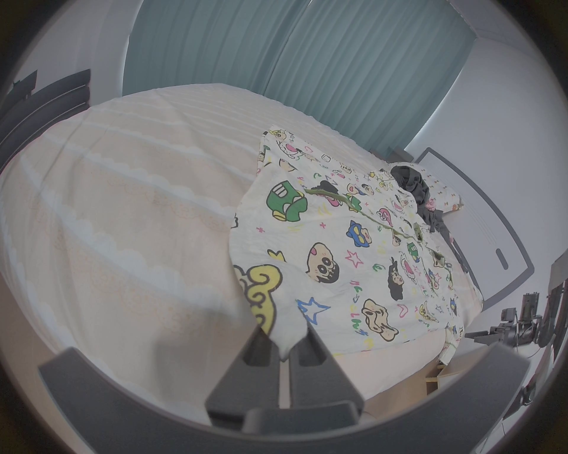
**Figure out whether pixel [217, 322] or pixel [394, 302] is nearer the camera.
[A] pixel [394, 302]
[B] pixel [217, 322]**
[B] pixel [217, 322]

**Calculate the distance from pixel [394, 302] to pixel [144, 257].
[A] 162 millimetres
[B] 108 millimetres
[C] 245 millimetres**
[C] 245 millimetres

**Length of the straight line joining pixel [252, 163] and pixel [359, 170]?
[A] 247 millimetres
[B] 409 millimetres
[C] 149 millimetres**
[B] 409 millimetres

**distance from camera to pixel [144, 257]?
[A] 309 millimetres
[B] 41 millimetres
[C] 157 millimetres
[D] 80 millimetres**
[D] 80 millimetres

**Please compare pixel [160, 265] and pixel [249, 118] and say which is nearer to the camera.
[A] pixel [249, 118]
[B] pixel [160, 265]**
[B] pixel [160, 265]

**Depth to pixel [252, 163], please.
[A] 139 millimetres
[B] 213 millimetres**
[B] 213 millimetres

